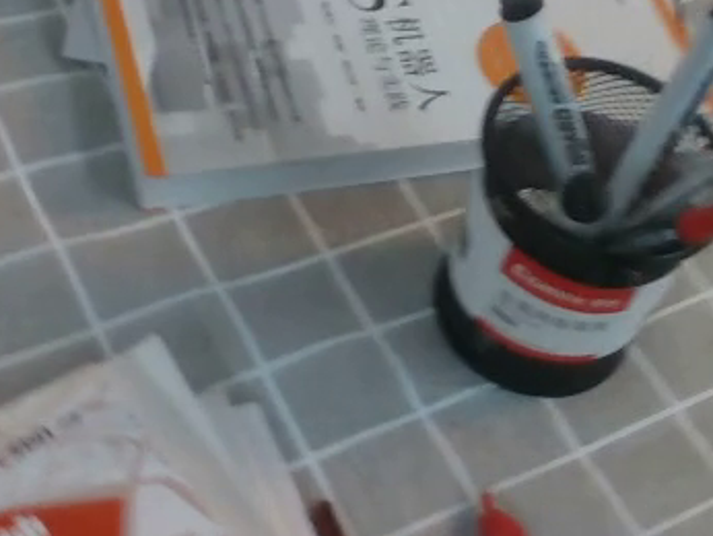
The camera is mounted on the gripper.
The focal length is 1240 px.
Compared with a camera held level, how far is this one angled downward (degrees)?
53 degrees
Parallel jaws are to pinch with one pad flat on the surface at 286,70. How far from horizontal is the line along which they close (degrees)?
87 degrees
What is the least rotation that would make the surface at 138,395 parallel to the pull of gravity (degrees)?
56 degrees
